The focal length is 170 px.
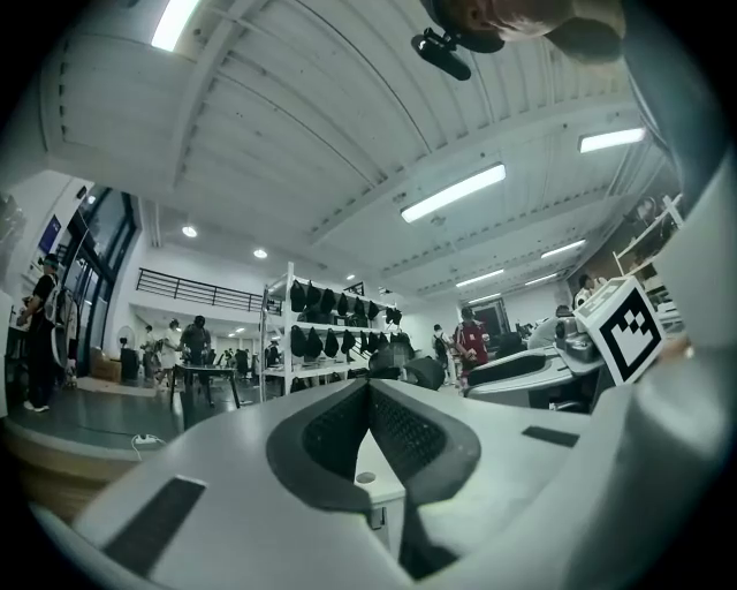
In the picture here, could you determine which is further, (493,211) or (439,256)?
(439,256)

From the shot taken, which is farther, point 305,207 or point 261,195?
point 305,207

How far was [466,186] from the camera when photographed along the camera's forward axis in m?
1.517

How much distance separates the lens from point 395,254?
3.484 meters

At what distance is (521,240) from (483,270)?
1.522m

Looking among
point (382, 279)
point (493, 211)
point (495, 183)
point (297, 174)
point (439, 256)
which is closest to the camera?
point (297, 174)

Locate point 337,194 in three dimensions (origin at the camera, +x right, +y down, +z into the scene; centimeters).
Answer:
(-37.7, -123.7, 195.0)

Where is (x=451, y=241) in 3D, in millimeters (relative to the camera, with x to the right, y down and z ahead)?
(1572, -1008, 3032)

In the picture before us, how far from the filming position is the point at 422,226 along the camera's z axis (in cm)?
269.9

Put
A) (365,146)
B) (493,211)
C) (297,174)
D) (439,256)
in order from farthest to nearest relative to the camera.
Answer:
(439,256)
(493,211)
(297,174)
(365,146)

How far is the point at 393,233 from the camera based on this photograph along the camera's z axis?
2.823m

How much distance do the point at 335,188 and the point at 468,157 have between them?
1579 millimetres

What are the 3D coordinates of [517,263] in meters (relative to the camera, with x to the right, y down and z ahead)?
(4.226, -0.891, 4.024)

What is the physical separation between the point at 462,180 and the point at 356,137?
1130 millimetres

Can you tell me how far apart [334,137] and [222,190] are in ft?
4.741

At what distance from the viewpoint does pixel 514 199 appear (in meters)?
2.091

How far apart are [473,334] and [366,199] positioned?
246.3 centimetres

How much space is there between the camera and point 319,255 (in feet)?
9.340

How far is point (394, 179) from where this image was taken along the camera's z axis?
5.757ft

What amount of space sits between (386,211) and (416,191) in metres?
0.501

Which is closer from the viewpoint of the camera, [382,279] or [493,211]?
[493,211]

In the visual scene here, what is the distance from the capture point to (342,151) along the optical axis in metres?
1.432

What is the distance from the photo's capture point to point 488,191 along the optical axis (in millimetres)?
1986
